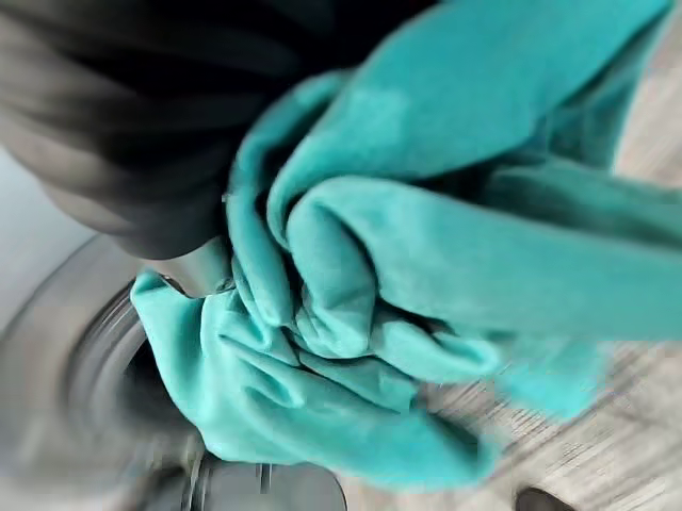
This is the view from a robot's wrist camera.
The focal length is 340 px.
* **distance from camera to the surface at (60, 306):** 18.4cm
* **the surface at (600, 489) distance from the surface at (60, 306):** 69.8cm
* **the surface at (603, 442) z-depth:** 49.6cm
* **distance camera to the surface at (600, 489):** 49.0cm
